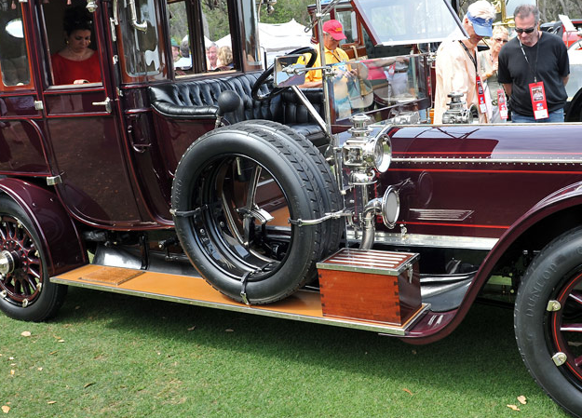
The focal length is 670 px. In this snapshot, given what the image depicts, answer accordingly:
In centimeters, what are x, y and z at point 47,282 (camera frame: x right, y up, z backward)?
(-162, -49, -458)

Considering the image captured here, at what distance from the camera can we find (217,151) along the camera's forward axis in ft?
11.7

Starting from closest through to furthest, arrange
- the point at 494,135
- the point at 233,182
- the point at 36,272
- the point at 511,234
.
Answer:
the point at 511,234 → the point at 494,135 → the point at 233,182 → the point at 36,272

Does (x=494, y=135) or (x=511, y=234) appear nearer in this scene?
(x=511, y=234)

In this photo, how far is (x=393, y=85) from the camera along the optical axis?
4.00m

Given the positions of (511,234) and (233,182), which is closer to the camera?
(511,234)

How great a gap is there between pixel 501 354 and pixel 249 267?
148 centimetres

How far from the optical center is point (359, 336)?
4.03 m

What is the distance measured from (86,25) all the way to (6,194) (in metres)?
1.33

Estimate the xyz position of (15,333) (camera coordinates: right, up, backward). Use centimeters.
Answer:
(-185, -83, -465)

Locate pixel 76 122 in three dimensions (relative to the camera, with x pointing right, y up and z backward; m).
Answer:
(-1.35, 0.55, -4.28)

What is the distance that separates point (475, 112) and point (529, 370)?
73.8 inches

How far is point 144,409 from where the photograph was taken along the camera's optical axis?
3.47 metres

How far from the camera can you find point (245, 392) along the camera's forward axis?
3.53 m

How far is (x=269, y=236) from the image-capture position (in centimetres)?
415

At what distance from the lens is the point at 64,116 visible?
431cm

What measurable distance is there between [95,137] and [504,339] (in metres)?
2.76

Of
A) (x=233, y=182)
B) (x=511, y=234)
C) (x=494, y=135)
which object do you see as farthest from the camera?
(x=233, y=182)

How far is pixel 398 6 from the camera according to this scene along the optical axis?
4.18 m

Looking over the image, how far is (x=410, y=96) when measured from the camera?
414 cm

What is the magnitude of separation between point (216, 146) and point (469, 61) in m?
1.86

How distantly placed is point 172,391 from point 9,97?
231 centimetres

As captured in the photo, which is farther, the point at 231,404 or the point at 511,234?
the point at 231,404
